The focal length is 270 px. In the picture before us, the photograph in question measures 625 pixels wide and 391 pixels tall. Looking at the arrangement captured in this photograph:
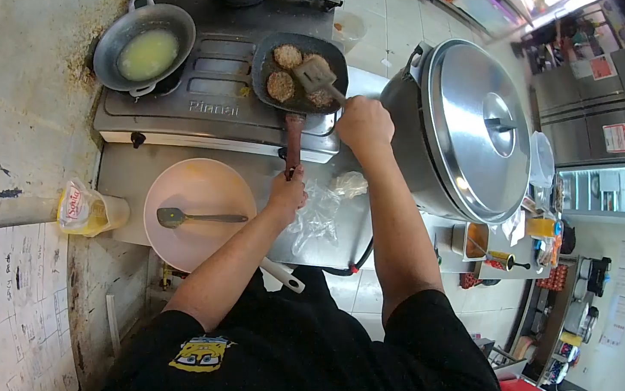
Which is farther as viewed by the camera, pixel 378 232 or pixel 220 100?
pixel 220 100

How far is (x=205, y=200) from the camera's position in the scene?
0.701 meters

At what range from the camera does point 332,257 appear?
80.9cm

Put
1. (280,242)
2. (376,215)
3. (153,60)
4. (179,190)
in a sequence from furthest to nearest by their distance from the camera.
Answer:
(280,242) → (179,190) → (153,60) → (376,215)

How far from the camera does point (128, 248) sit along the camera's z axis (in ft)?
3.048

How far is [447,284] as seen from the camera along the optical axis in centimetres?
181.6

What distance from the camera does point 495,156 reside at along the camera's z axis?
1.683 feet

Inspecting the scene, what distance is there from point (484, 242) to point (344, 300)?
989 millimetres

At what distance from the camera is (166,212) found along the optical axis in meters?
0.661

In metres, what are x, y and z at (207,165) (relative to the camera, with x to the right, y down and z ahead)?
(-0.297, -0.091, 0.717)

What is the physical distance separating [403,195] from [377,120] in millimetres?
127

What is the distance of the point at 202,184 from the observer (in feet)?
2.316

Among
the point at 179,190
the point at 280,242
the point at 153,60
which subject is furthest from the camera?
the point at 280,242

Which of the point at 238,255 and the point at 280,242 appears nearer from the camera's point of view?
the point at 238,255

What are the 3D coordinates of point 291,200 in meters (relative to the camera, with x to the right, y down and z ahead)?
(-0.042, 0.011, 0.535)

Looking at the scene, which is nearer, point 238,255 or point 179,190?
point 238,255

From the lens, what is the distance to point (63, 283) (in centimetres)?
43.6

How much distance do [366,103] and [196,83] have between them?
1.521 ft

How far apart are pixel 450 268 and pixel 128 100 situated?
1.266 meters

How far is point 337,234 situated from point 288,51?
1.820ft

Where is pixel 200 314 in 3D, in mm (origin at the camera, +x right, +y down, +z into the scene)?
(-183, 197, 382)

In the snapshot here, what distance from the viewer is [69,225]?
0.409 metres

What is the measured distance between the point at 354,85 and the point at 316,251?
0.606 meters
